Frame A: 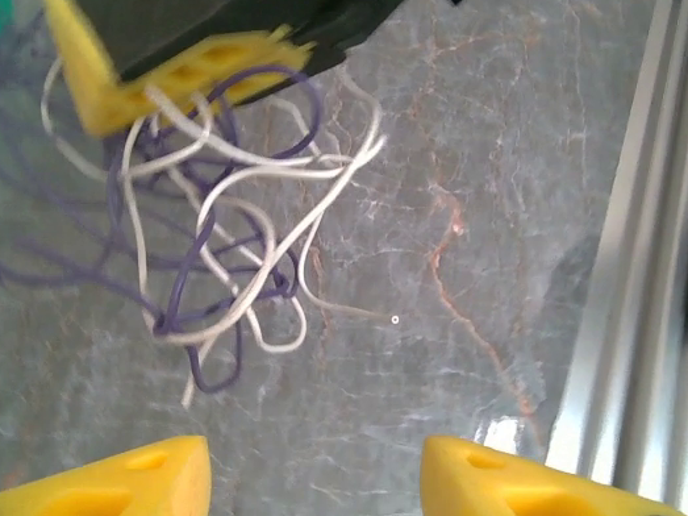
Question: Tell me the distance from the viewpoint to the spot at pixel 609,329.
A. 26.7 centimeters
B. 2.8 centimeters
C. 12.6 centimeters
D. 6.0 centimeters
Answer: A

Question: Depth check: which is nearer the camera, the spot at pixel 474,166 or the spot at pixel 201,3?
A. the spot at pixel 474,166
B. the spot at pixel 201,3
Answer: B

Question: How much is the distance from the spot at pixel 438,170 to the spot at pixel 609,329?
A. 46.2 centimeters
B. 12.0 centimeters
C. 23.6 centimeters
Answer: B

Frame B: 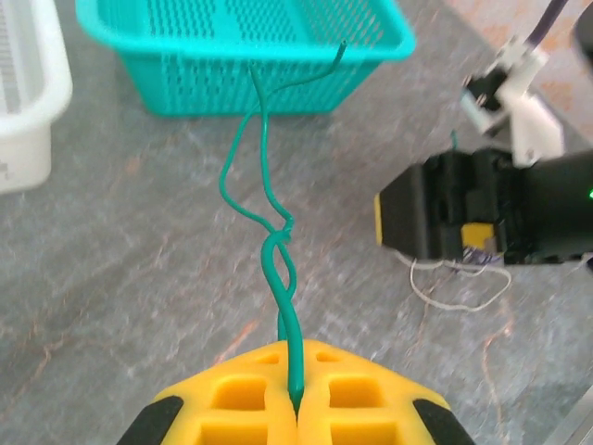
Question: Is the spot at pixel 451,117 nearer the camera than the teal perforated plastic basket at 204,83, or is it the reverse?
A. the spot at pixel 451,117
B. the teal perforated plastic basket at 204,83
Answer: B

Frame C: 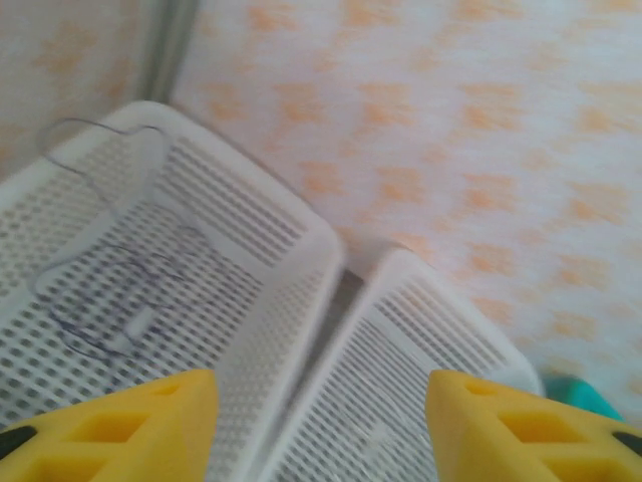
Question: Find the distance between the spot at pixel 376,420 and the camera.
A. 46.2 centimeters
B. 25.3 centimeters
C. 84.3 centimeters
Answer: A

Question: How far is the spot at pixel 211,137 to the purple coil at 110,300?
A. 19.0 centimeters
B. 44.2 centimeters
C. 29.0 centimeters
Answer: A

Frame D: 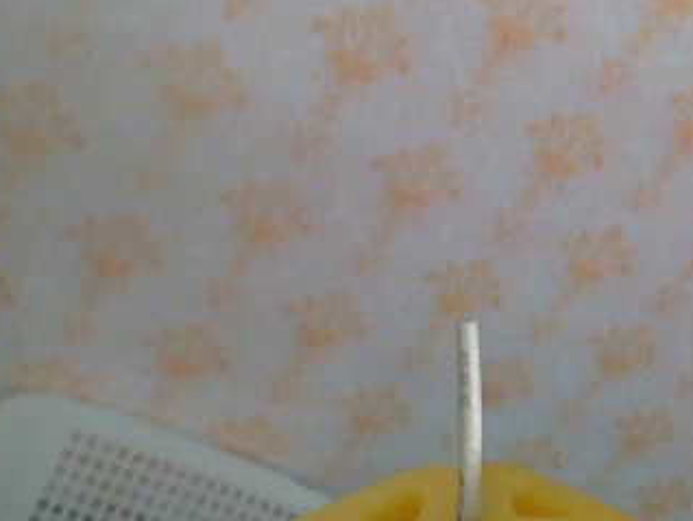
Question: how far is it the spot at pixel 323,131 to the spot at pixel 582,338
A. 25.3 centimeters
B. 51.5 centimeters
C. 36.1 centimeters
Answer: A

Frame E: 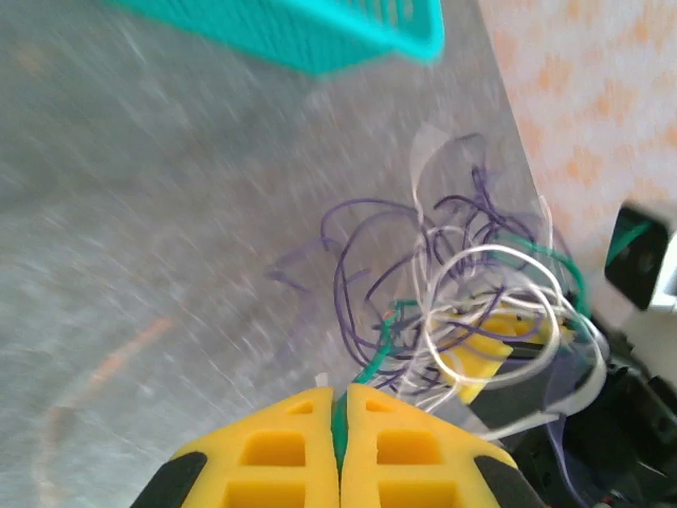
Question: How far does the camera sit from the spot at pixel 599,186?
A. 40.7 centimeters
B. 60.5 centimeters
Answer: B

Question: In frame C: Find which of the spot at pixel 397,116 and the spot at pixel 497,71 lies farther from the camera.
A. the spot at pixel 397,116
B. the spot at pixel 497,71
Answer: A

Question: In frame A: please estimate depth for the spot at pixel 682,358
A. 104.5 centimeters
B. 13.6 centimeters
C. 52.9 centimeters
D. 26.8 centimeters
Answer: D

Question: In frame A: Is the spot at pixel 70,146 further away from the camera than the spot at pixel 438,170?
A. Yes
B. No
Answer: B

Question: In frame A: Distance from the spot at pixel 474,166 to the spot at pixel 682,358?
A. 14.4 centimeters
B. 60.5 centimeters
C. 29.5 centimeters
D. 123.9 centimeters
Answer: A

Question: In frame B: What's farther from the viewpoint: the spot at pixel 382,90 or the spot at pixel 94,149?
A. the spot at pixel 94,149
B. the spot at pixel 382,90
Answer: B

